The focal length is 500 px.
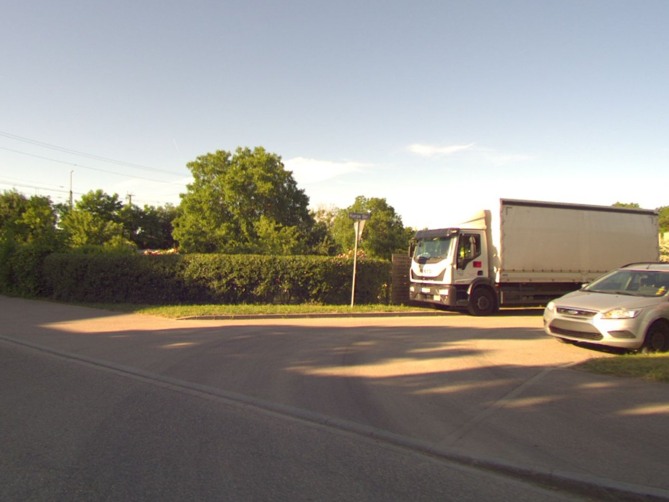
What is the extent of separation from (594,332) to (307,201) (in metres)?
48.5

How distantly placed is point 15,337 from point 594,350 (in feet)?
37.9

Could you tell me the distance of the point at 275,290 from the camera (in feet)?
53.3

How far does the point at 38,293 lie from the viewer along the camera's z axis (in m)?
17.5

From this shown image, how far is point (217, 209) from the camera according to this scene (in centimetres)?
5365

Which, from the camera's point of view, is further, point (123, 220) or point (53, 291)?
point (123, 220)

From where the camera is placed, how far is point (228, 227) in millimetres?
50110

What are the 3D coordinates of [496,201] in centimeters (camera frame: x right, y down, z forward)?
(500, -151, 1632)

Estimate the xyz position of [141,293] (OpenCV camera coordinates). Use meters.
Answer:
(-6.46, 1.38, 16.08)

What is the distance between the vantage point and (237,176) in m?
50.0

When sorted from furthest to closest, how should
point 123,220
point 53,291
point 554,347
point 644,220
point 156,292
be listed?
1. point 123,220
2. point 644,220
3. point 53,291
4. point 156,292
5. point 554,347

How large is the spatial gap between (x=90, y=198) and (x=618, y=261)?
2885 inches

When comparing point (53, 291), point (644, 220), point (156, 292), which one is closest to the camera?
point (156, 292)

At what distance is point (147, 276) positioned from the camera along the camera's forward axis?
1585cm

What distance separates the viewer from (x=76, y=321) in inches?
511

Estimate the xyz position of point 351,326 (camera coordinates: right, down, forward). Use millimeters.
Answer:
(425, 1893, 13081)

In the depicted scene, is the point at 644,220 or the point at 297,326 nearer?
the point at 297,326

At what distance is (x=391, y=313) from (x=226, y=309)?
5292mm

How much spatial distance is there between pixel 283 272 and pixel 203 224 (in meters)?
35.3

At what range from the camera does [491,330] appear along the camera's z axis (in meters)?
12.0

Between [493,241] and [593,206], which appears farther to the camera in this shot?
[593,206]

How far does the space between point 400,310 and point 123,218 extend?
6739 cm

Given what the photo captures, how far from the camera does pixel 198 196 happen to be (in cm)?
5193
